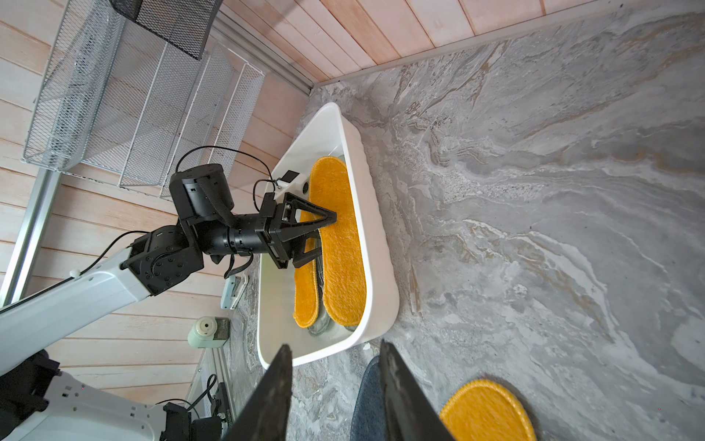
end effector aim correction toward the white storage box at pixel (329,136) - Left: 2.1 cm, then up: 1.0 cm
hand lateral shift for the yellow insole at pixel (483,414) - Right: 11.6 cm
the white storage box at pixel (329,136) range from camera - 45.0 cm
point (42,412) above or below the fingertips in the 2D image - Below
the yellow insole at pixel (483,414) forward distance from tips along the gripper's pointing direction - 4.9 cm
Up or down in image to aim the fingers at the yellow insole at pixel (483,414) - Down
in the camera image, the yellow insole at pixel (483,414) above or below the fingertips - Below
